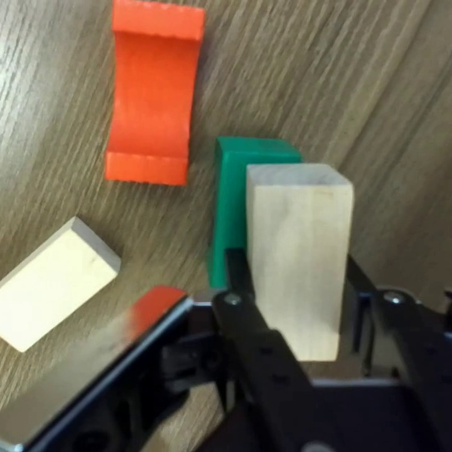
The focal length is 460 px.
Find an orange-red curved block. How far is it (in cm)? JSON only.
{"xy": [154, 93], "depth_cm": 17.3}
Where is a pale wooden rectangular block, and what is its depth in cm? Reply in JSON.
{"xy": [302, 239], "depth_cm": 14.8}
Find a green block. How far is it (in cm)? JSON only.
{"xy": [230, 208], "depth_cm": 17.5}
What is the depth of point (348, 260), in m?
0.17
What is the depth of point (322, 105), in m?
0.19
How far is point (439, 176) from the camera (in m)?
0.21
